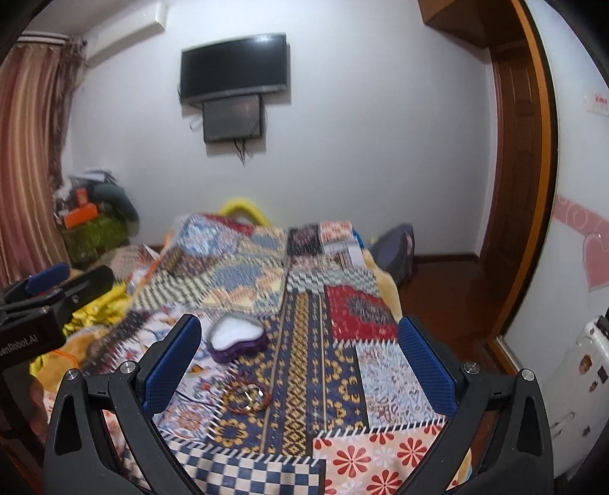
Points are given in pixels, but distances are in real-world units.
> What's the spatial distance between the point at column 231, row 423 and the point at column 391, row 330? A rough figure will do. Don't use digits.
thirty-one centimetres
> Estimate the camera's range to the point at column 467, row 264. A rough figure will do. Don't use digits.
one hundred seventy-four centimetres
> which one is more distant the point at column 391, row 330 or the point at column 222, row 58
the point at column 222, row 58
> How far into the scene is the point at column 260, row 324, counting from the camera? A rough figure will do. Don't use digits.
thirty-eight centimetres
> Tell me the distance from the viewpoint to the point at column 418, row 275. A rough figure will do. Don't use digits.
one hundred sixty-seven centimetres
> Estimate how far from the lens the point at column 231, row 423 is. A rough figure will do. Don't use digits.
twenty-three centimetres
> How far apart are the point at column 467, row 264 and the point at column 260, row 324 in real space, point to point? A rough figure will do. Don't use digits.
two hundred twelve centimetres
